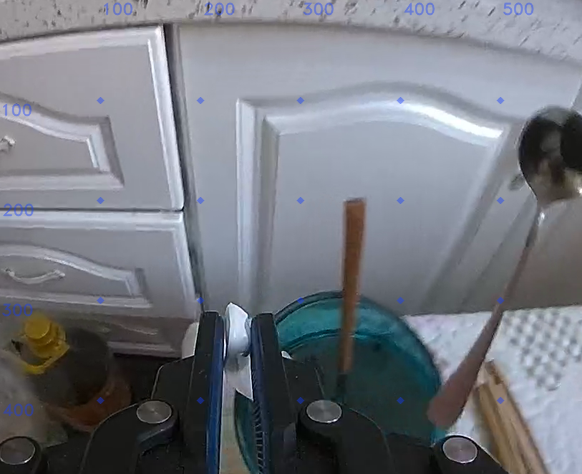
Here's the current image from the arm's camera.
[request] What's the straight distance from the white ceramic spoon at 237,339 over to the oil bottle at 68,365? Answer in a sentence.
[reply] Measured in 3D, the distance from the white ceramic spoon at 237,339 to the oil bottle at 68,365 is 58.4 cm.
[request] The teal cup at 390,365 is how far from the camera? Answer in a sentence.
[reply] Along the camera's viewing axis, the teal cup at 390,365 is 25.9 cm out.
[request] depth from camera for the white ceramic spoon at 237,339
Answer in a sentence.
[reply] The white ceramic spoon at 237,339 has a depth from the camera of 12.3 cm.
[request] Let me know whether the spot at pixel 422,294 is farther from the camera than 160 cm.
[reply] nope
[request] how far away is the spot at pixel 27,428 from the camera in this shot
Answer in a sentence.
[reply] The camera is separated from the spot at pixel 27,428 by 54.5 cm.
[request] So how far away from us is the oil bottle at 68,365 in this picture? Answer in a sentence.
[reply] Judging by eye, the oil bottle at 68,365 is 58.5 cm from the camera.
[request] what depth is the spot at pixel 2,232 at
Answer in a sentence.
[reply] The scene depth at the spot at pixel 2,232 is 47.6 cm.
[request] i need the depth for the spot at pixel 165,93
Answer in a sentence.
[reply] Seen from the camera, the spot at pixel 165,93 lies at a depth of 37.3 cm.
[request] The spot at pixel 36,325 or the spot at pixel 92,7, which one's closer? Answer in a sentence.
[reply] Between the spot at pixel 92,7 and the spot at pixel 36,325, the one that comes first in depth is the spot at pixel 92,7.
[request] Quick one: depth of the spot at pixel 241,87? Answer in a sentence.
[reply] The range from the camera to the spot at pixel 241,87 is 39.4 cm.
